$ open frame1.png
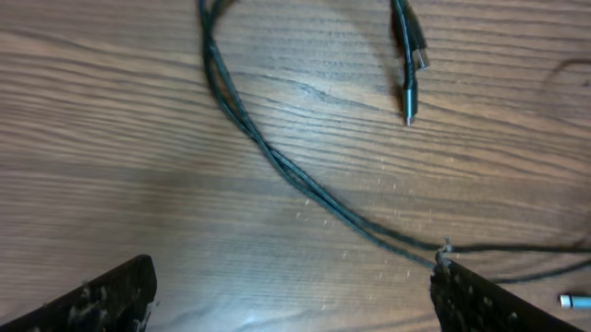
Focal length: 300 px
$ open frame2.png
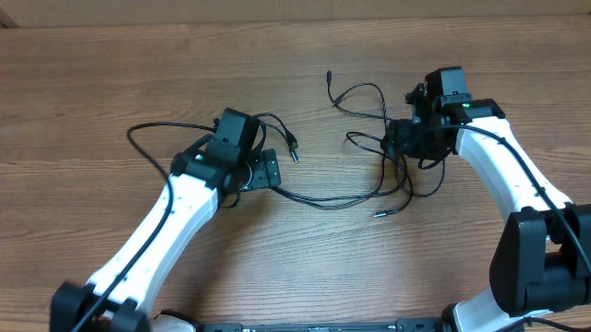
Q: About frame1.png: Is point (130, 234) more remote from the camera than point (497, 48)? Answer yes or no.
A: No.
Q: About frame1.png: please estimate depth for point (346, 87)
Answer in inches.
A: Point (346, 87) is at a depth of 7.9 inches.
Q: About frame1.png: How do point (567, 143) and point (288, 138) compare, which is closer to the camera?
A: Between point (288, 138) and point (567, 143), the nearer to the camera turns out to be point (288, 138).
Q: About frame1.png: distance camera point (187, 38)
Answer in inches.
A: Measured from the camera, point (187, 38) is 7.1 inches away.
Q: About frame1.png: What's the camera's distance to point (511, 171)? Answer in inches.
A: Measured from the camera, point (511, 171) is 9.1 inches away.
